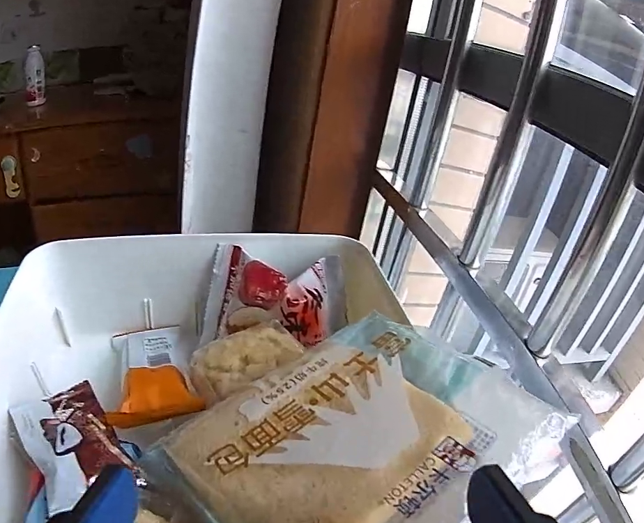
- How far does the camera sit from the point at (378, 208)? Round it.
- ~60 cm.
- How far does the camera sit from the point at (240, 500)? Round it.
- ~14 cm.
- How far does the camera sit from the point at (546, 343)? Round it.
- ~28 cm.
